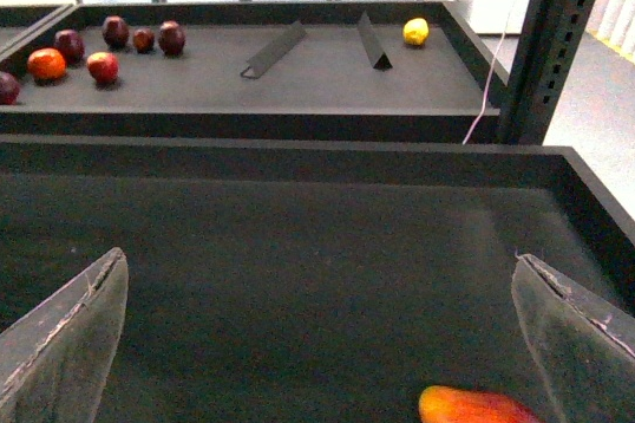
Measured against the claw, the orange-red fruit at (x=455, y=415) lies right.
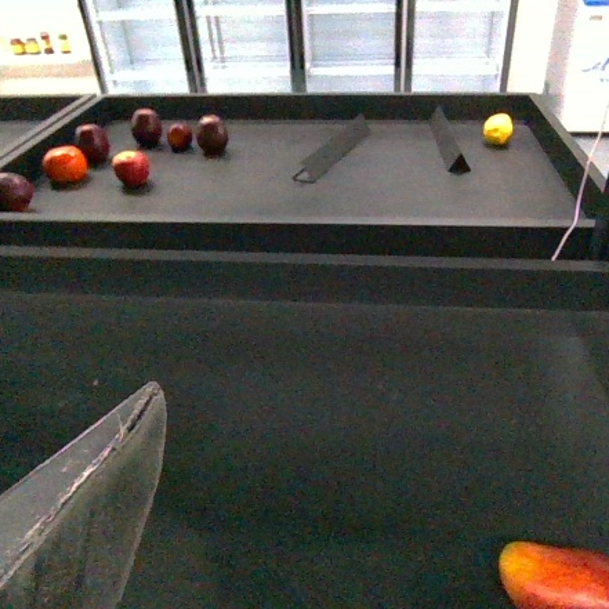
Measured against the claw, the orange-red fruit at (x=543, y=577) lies right.
